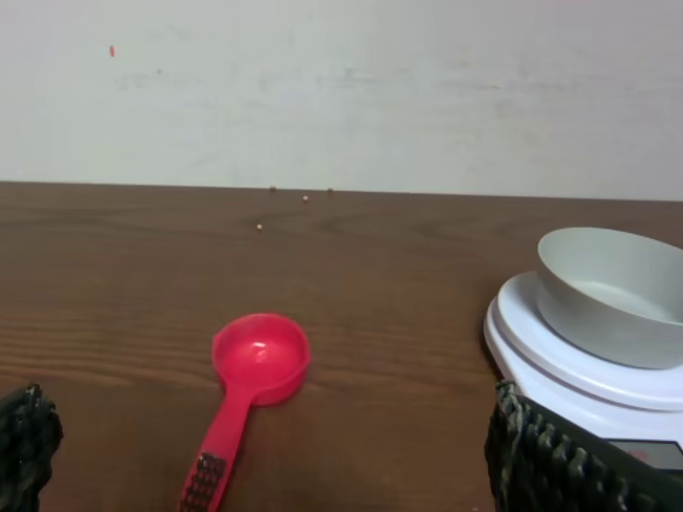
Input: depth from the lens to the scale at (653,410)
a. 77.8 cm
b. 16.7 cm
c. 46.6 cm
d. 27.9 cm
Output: d
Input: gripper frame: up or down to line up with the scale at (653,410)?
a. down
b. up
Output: a
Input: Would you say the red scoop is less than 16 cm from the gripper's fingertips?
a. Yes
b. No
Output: b
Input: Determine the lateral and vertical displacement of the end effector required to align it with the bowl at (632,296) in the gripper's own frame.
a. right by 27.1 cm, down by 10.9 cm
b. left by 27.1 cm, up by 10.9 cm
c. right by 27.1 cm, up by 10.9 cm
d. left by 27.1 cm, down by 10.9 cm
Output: a
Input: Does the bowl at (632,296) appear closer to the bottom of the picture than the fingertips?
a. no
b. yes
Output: a
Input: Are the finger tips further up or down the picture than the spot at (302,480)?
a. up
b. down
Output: a
